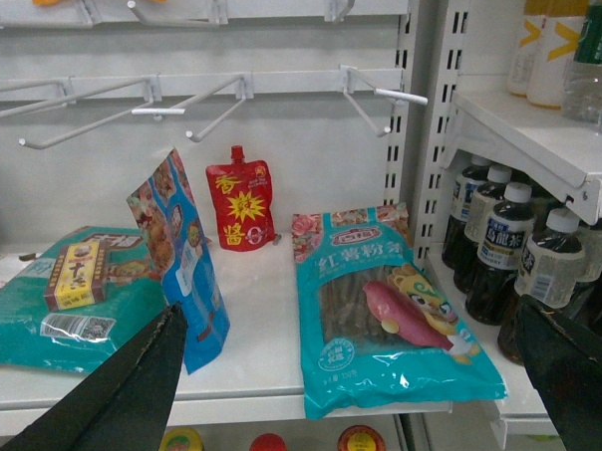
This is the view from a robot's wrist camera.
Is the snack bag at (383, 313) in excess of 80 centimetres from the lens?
Nope
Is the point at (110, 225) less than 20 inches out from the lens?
Nope
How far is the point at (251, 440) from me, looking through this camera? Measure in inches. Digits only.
28.0
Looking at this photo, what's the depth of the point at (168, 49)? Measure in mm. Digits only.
578
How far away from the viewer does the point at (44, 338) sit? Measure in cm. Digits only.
44.2
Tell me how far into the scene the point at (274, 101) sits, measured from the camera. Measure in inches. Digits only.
24.6
